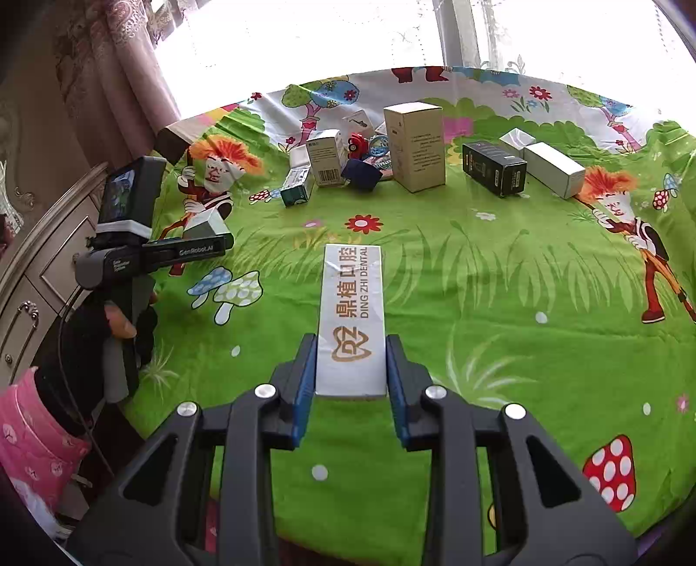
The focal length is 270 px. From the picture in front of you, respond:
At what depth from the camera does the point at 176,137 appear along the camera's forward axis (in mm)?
322

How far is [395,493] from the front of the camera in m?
0.105

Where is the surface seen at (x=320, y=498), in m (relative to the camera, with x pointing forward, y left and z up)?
(0.108, 0.018, -0.126)

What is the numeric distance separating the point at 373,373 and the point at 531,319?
129mm

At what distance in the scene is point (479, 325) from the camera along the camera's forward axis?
164mm

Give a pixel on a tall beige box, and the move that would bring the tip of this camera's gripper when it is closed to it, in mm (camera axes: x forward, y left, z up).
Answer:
(416, 146), offset (132, -68, 171)

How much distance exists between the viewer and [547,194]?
25.3cm

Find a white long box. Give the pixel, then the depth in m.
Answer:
(553, 170), 0.240 m

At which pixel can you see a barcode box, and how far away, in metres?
[326, 159], 0.325 metres

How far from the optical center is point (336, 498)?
108 millimetres

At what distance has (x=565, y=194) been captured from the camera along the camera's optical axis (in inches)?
9.35

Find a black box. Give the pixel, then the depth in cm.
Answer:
(494, 167), 24.9 cm

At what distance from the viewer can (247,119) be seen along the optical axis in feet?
1.409

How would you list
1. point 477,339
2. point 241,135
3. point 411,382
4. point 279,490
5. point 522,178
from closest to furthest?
point 411,382 < point 279,490 < point 477,339 < point 522,178 < point 241,135

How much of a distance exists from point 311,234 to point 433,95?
35.2cm

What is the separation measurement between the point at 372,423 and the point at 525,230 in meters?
0.215

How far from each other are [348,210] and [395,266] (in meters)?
0.107

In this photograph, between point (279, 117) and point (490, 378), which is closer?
point (490, 378)

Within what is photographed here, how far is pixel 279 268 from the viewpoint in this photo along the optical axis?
0.247 m

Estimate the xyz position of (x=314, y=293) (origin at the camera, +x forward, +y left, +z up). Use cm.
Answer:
(21.8, 3.1, -1.9)

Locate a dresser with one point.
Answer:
(39, 261)

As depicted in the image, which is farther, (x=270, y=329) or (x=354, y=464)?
(x=270, y=329)

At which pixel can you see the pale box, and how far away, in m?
[207, 224], 0.271 m
